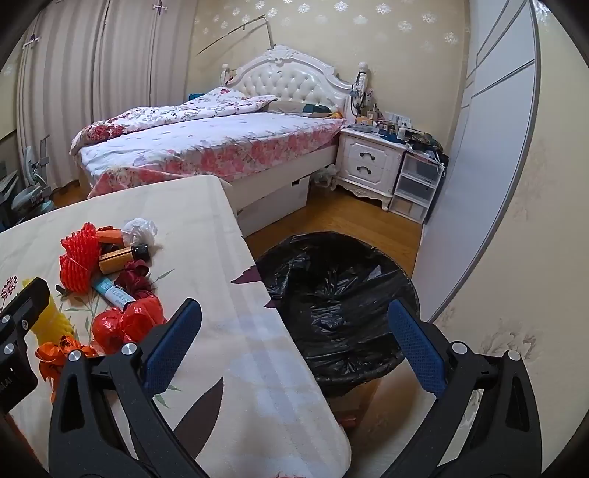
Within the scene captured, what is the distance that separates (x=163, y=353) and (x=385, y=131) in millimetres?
2008

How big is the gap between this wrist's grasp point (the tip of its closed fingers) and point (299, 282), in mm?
275

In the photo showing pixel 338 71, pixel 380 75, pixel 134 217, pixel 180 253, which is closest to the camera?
pixel 180 253

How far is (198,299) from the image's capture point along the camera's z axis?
20.1 centimetres

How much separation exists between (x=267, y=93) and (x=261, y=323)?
2577 mm

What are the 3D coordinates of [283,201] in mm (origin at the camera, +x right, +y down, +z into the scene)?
(-75, -227, 1426)

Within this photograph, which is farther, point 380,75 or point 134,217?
point 380,75

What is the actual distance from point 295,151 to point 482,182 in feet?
3.356

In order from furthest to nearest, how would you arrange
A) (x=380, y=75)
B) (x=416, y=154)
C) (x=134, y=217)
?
(x=380, y=75), (x=416, y=154), (x=134, y=217)

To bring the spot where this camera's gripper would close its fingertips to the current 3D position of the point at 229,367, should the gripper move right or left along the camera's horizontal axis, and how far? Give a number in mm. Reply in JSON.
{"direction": "left", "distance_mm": 53}

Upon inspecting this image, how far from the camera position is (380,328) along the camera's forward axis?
0.317m

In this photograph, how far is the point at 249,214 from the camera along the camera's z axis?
4.050ft

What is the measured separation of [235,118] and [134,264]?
4.721 ft

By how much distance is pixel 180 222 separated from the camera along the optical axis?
11.82 inches

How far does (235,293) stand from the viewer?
0.213 metres

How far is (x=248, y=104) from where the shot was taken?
1718 millimetres

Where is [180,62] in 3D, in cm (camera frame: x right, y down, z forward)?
(-158.7, -241.9, 213.2)

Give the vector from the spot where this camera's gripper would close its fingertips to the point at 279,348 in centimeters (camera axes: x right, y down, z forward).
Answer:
(-1.5, 5.6, 4.3)

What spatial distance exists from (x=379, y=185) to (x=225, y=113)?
1.341 meters

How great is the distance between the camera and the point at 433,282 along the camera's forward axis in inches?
25.57

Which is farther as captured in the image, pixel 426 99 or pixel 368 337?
pixel 426 99

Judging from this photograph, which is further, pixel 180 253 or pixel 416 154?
pixel 416 154

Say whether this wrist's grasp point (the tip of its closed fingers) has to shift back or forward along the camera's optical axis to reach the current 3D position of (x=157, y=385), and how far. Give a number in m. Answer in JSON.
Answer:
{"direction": "back", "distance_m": 0.075}

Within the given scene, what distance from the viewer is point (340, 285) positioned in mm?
426

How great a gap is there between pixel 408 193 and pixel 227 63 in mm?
2759

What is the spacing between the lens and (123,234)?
8.76 inches

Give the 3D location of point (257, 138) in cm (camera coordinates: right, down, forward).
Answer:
(-17.7, -46.0, 97.9)
